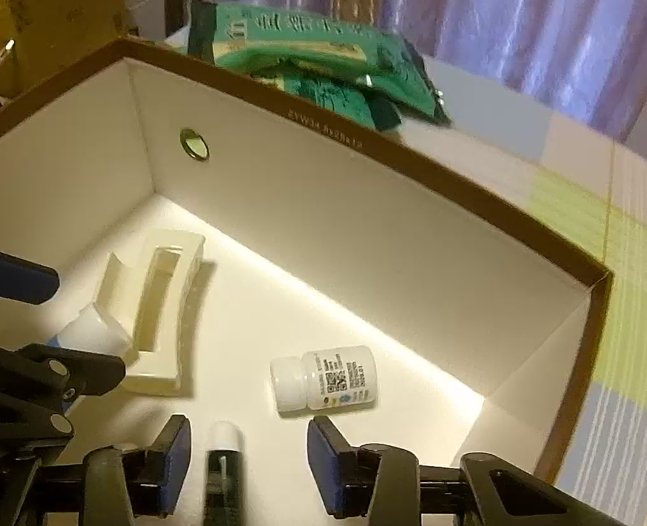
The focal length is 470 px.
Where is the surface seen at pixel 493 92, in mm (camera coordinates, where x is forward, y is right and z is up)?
(413, 165, 162)

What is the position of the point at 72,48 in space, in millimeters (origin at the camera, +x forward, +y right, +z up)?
(885, -537, 502)

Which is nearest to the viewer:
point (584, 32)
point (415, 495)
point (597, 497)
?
point (415, 495)

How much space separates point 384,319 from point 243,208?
0.095 metres

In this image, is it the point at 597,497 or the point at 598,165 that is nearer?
the point at 597,497

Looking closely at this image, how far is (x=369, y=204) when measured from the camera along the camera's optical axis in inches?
7.89

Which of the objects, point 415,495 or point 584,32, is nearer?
point 415,495

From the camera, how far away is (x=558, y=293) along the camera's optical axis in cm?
16.3

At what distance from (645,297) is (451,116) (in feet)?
0.686

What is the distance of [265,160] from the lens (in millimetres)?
222

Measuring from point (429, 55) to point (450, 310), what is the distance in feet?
3.689

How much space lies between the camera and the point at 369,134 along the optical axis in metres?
0.178

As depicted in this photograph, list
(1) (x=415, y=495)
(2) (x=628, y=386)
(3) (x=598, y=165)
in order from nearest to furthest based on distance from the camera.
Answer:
(1) (x=415, y=495) → (2) (x=628, y=386) → (3) (x=598, y=165)

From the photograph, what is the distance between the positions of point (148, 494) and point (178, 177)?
0.212m

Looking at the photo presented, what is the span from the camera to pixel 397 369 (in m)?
0.226

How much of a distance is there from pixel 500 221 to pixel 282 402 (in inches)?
4.59

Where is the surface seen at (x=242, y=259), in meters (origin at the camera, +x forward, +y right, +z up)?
(0.258, -0.044, 0.002)

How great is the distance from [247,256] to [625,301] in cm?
25.7

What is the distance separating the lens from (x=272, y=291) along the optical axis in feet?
0.811

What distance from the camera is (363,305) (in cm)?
23.8

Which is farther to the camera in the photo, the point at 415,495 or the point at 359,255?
the point at 359,255

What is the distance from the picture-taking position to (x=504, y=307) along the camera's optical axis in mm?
186

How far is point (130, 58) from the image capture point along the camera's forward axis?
21.6 cm
